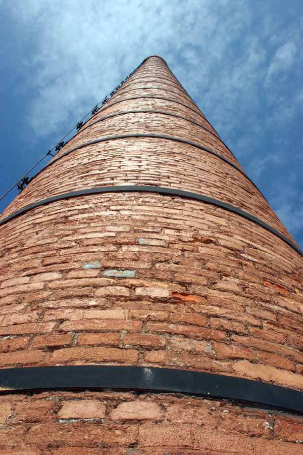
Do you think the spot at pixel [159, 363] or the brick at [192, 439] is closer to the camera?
The brick at [192, 439]

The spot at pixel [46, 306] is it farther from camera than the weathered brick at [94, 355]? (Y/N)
Y

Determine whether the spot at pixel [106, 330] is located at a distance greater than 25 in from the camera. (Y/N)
Y

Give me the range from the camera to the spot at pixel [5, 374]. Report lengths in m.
Approximately 0.986 m

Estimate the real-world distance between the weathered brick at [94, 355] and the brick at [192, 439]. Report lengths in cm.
Approximately 34.0 cm

